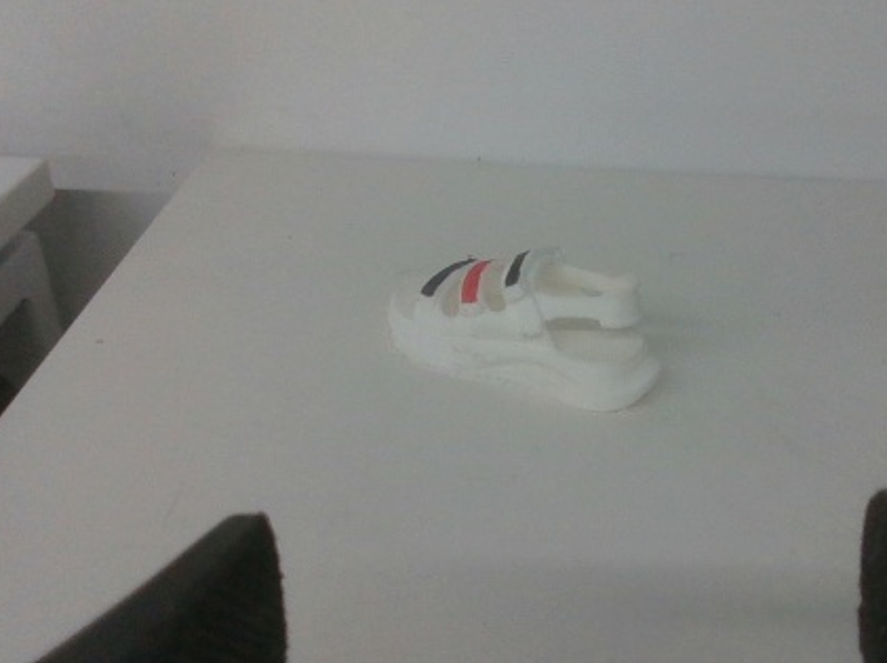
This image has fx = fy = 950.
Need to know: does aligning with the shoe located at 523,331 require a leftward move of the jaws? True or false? true
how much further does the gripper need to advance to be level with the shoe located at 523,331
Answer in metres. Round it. Approx. 0.27m.
